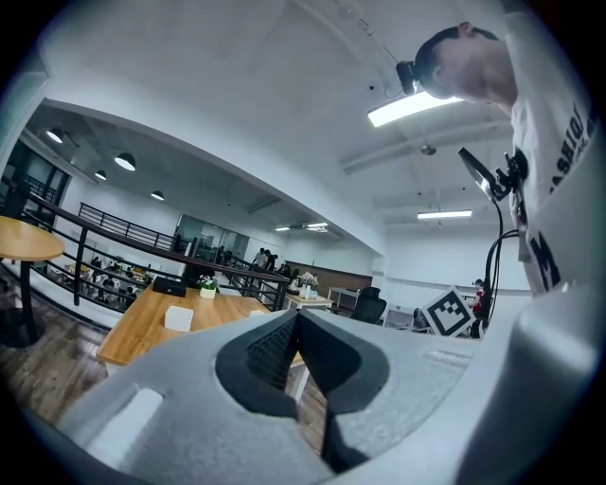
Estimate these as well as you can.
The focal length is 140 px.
Input: For this image, is the camera closer to the surface at 425,238 or not, when compared with the surface at 277,183?
Output: no
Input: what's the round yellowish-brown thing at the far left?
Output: a round table
Input: Measure the straight-line distance from the surface at 425,238 to the container at 178,318. [cm] Reply in plain English.
Output: ~552 cm
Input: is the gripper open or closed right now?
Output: partly open
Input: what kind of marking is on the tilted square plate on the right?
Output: black and white fiducial-style marker
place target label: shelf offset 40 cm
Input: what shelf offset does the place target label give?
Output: 40 cm
Input: Distance of the surface at 294,109 from the lens? [cm] Reply in plain English.
Output: Estimated at 197 cm.
Input: Which one is deeper in the image, the surface at 355,259 or the container at 178,318? Reply in plain English.
Output: The surface at 355,259 is the more distant one.
